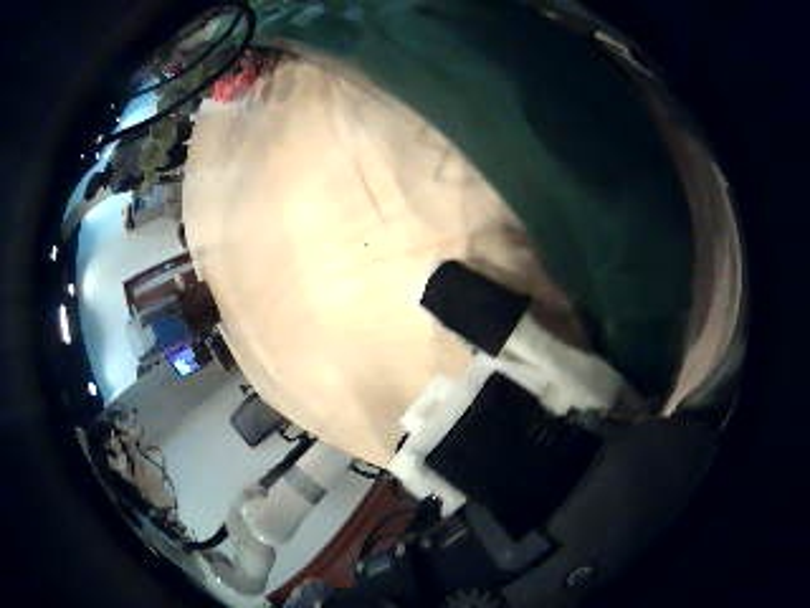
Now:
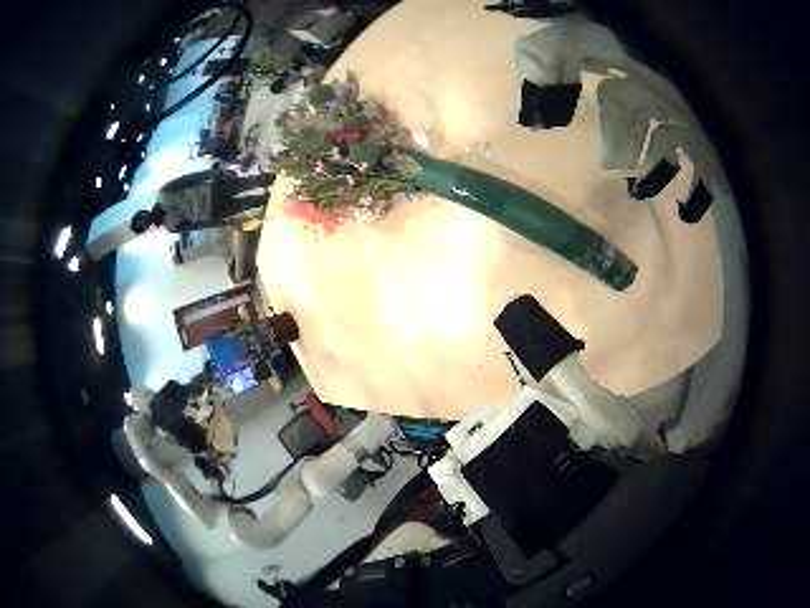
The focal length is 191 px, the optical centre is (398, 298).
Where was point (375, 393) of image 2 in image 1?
[327, 430]
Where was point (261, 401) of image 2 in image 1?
[206, 385]
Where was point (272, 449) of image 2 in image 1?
[226, 439]
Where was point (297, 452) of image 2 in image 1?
[252, 439]
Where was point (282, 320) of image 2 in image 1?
[193, 296]
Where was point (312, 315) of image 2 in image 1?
[222, 290]
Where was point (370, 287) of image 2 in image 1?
[298, 219]
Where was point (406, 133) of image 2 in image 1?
out of view
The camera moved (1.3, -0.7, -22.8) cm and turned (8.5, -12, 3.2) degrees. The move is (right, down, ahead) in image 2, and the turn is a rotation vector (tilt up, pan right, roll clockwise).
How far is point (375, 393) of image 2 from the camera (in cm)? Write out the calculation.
In image 1: (327, 430)
Lens distortion: too large to triangulate
Depth ≈ 44.8 cm
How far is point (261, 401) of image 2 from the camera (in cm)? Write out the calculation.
In image 1: (206, 385)
Lens distortion: too large to triangulate
Depth ≈ 222.7 cm
